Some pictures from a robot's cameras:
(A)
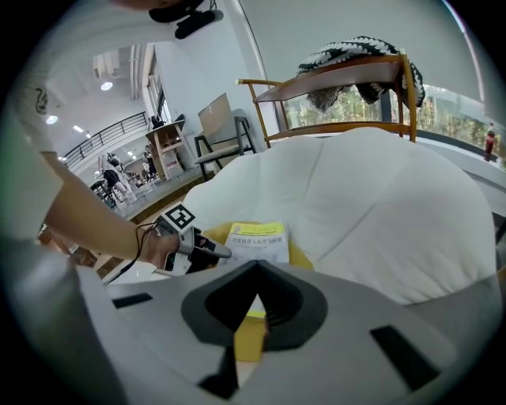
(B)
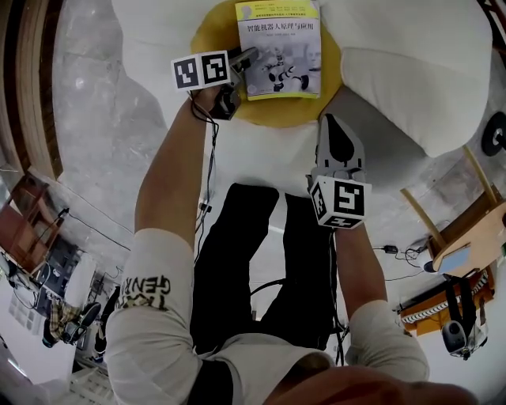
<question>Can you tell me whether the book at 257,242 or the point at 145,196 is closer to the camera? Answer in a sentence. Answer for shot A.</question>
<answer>The closer one is the book at 257,242.</answer>
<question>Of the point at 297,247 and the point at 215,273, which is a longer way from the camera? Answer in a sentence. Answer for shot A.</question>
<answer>The more distant is the point at 297,247.</answer>
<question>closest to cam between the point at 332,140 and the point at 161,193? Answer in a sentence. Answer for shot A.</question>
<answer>Pretty sure it's the point at 332,140.</answer>
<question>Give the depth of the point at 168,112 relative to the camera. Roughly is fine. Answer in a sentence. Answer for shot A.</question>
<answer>It's roughly 260 cm from the lens.</answer>
